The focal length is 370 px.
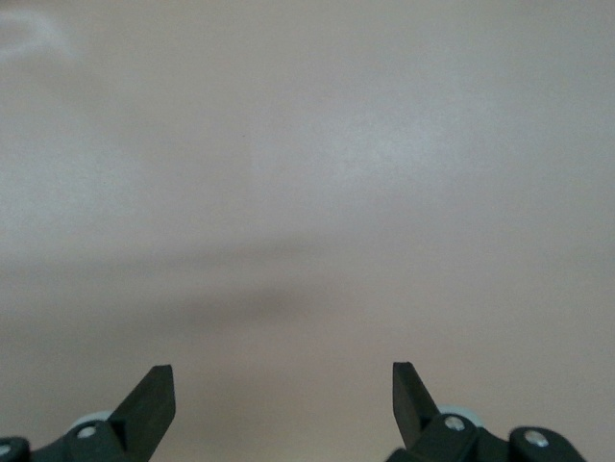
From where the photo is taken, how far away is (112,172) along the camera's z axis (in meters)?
0.62

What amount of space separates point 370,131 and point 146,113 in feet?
1.21

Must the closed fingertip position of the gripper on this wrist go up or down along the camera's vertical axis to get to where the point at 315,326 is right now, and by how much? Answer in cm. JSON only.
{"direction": "down", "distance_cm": 10.2}

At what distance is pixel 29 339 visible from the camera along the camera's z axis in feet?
2.17

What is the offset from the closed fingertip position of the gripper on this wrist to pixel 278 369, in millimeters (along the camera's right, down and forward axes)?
(-44, 179, 486)

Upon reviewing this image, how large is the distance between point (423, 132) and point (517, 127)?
0.15 meters

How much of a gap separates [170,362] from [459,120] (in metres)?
0.64

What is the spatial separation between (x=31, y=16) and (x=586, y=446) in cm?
118.0

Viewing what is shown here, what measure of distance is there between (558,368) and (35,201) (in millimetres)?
943

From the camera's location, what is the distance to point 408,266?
62.1 cm

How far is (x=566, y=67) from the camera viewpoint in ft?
1.89

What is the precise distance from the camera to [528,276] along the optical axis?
61.5 centimetres

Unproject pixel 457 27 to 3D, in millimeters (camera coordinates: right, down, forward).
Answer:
(232, -321, 577)

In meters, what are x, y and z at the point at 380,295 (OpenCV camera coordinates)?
(0.119, 0.105, 0.628)

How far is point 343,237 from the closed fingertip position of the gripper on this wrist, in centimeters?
46.4

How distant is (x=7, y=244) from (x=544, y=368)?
95.5cm

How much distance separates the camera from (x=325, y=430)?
2.162 feet

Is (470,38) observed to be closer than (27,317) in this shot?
Yes

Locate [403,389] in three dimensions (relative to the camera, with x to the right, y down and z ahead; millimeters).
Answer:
(34, 57, 135)

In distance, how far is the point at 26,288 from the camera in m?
0.65

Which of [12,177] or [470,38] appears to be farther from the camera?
[12,177]

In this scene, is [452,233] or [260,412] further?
[260,412]

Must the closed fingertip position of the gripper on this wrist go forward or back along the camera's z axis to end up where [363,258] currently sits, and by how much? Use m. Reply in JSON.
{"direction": "forward", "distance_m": 0.459}

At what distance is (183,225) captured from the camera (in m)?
0.63

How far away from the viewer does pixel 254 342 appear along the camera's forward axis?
64.6cm
